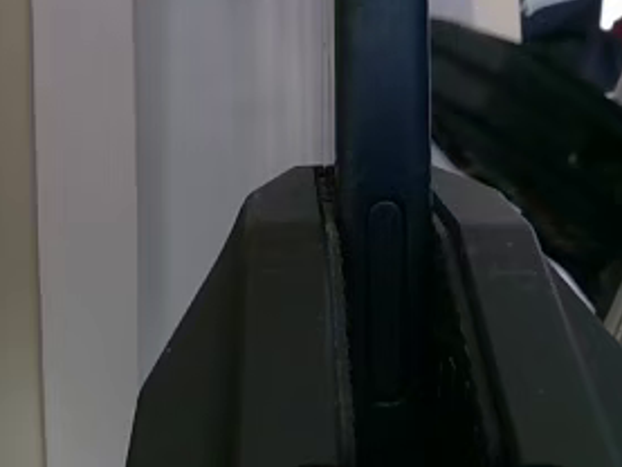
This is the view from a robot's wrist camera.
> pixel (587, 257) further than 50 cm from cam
no
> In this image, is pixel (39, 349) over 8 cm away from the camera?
yes
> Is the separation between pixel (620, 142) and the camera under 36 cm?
yes
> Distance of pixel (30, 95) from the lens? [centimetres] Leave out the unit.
15.4
